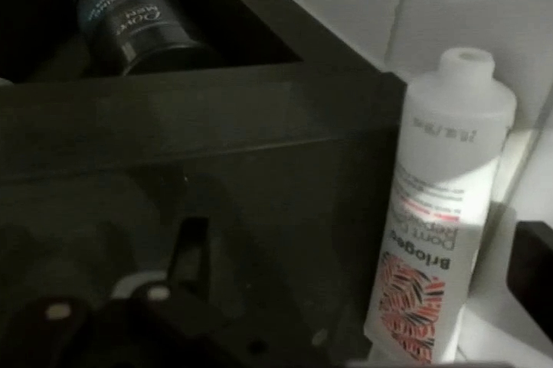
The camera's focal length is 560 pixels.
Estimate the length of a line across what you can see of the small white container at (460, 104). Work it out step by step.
Real size ≈ 2.8 cm
Edges: (391, 196), (486, 215)
Apparent size = √((486 - 391)² + (215 - 196)²) = 97 px
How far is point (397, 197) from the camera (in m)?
0.176
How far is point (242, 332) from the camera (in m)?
0.095
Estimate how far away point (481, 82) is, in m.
0.147
